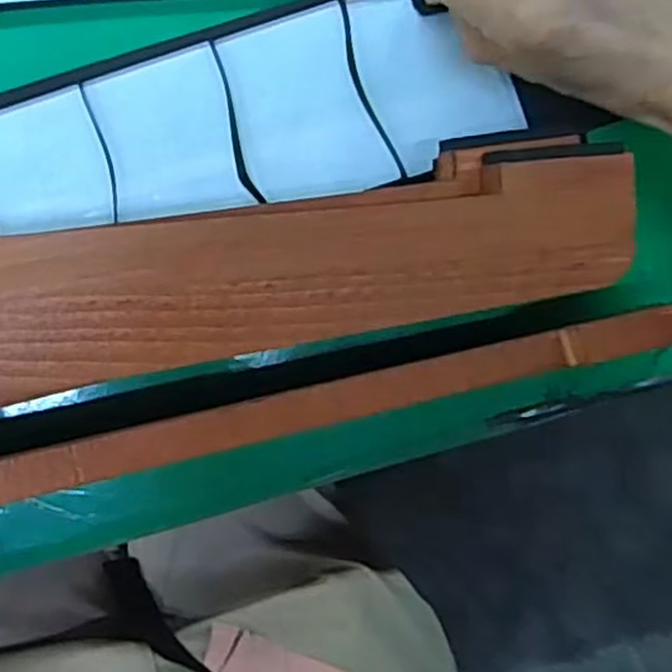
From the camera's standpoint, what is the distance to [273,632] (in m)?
0.456

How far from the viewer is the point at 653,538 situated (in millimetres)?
1193

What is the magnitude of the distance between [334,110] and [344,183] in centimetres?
3.5

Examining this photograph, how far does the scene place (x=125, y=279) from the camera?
268 mm

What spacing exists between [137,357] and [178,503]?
96 mm

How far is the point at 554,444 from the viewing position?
44.71 inches

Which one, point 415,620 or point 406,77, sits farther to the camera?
point 415,620

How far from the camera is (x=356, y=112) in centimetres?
35.0

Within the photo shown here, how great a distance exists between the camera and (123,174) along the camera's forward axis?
321 mm

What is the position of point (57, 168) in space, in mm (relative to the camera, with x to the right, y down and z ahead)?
(-127, -77, 315)

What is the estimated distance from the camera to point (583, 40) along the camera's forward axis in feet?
0.968

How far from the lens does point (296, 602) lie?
0.467 m

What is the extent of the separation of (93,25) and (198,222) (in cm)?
12.7

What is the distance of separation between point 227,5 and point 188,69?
3.6 cm

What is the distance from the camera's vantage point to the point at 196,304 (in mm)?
276

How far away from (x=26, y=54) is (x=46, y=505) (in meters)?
0.210

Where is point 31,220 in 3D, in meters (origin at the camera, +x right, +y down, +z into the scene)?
(-0.139, -0.052, 0.313)

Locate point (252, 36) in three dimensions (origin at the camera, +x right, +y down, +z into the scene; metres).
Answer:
(-0.040, -0.141, 0.334)

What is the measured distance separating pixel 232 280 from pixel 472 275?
0.301 ft
